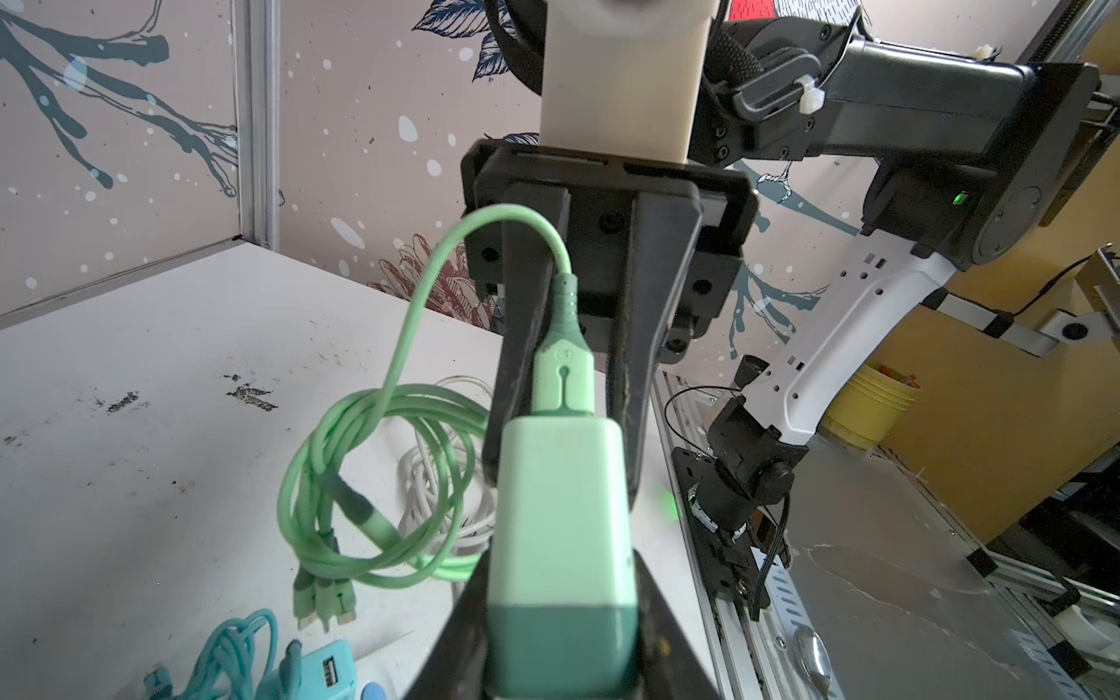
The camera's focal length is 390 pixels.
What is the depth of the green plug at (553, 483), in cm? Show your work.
Real size ≈ 2.5 cm
Edges: (497, 483), (626, 483)
Size in the image = 626 − 497 = 129 px
Distance from the camera = focal length × real size / size in the image = 390 × 2.5 / 129 = 7.6 cm
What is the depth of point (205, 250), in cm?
60.2
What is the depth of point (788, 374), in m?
0.382
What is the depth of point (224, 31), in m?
0.531
